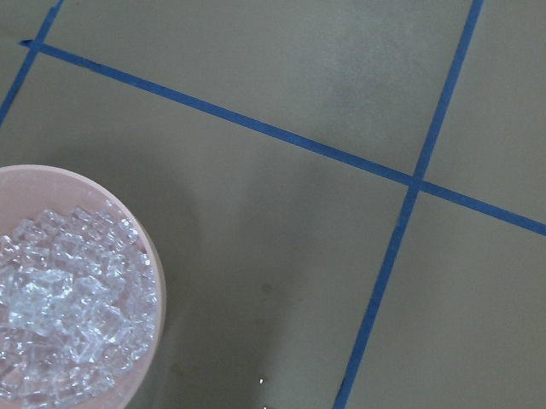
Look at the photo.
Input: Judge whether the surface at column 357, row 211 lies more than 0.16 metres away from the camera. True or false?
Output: True
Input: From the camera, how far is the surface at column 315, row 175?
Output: About 0.373 metres
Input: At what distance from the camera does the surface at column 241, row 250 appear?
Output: About 0.364 metres
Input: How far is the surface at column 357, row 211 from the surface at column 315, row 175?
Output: About 0.051 metres
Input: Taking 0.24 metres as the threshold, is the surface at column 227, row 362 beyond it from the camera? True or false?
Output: True
